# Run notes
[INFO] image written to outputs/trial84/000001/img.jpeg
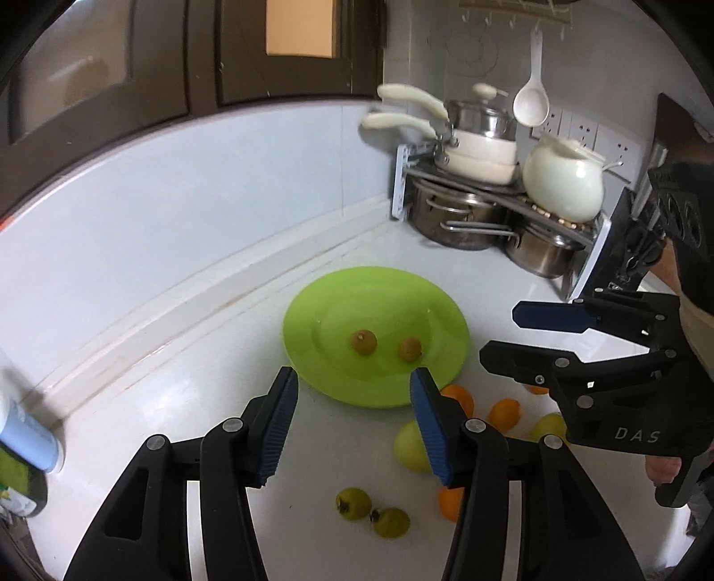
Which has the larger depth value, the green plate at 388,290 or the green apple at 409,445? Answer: The green plate.
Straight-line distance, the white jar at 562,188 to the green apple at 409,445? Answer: 40.4 cm.
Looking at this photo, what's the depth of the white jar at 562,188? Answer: 29.6 cm.
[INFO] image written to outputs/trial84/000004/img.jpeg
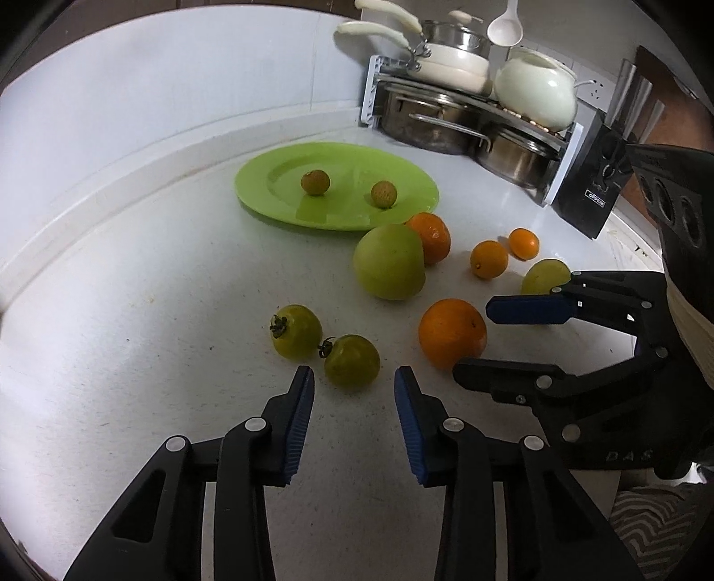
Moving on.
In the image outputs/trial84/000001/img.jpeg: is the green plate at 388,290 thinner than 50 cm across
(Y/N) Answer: Y.
